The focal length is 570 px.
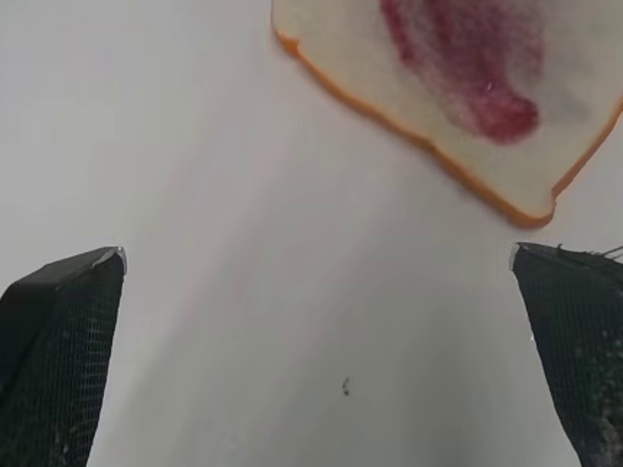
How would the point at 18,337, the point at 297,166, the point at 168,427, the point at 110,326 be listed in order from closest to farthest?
the point at 18,337
the point at 110,326
the point at 168,427
the point at 297,166

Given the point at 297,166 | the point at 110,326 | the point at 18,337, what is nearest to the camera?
the point at 18,337

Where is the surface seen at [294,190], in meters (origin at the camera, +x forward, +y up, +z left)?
(0.195, 0.015, 0.006)

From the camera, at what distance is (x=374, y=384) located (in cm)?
16.8

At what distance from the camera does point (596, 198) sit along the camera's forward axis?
18.2 cm

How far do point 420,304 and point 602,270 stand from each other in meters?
0.09

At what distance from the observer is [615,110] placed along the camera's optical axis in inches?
7.22

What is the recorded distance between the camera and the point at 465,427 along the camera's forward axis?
160 millimetres

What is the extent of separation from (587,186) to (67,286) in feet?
0.53

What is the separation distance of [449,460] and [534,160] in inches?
3.64

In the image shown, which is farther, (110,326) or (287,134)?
(287,134)

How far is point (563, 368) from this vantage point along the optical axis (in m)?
0.09

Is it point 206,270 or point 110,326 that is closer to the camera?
point 110,326

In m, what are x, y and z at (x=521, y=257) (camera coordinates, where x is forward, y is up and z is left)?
(0.103, -0.004, -0.037)

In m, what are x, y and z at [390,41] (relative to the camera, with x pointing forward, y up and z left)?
(0.203, 0.069, -0.028)

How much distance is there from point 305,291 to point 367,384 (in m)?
0.03

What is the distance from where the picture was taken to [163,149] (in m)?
0.21

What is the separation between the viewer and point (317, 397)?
0.555 ft

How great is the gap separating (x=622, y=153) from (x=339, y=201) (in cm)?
9.1

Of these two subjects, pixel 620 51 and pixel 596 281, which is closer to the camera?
pixel 596 281

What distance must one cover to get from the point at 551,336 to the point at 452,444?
7.9 centimetres

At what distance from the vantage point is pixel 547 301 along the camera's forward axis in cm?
9.4

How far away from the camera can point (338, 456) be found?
0.16m
